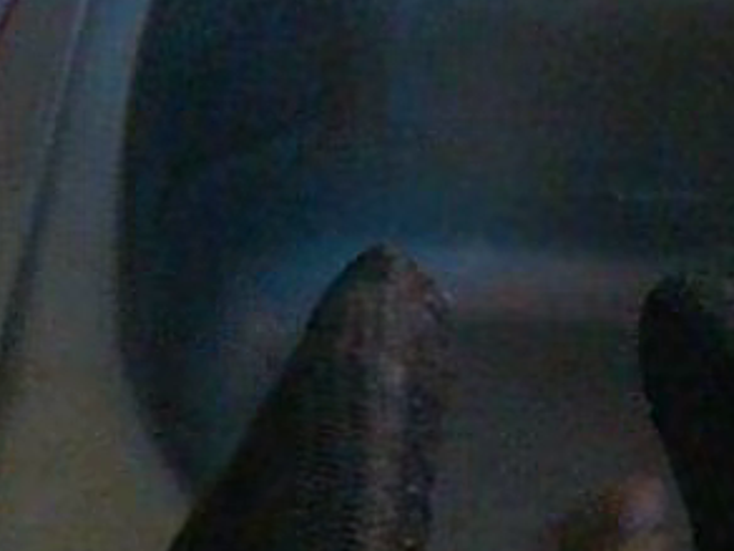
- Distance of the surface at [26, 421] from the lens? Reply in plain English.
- Measured from the camera, the surface at [26, 421] is 5.8 inches away.
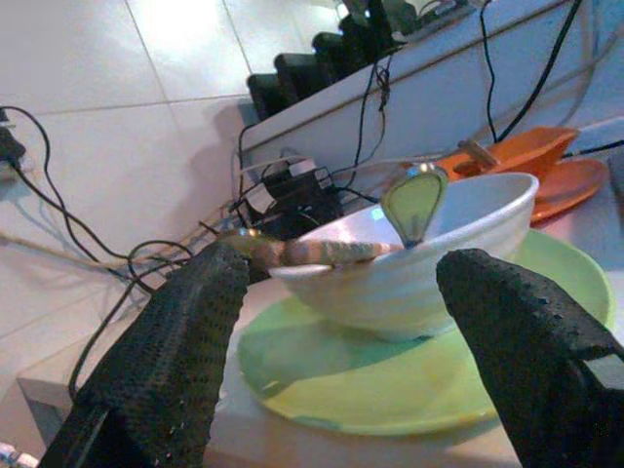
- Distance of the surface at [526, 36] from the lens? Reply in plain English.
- Measured from the camera, the surface at [526, 36] is 19.8 inches away.
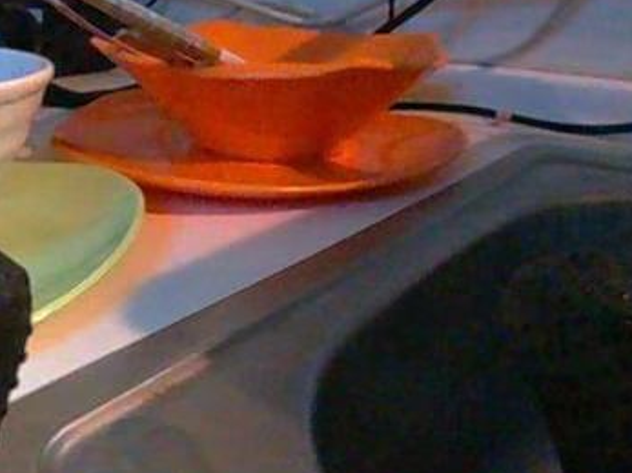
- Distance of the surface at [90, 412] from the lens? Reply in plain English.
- Measured from the camera, the surface at [90, 412] is 6.8 inches away.
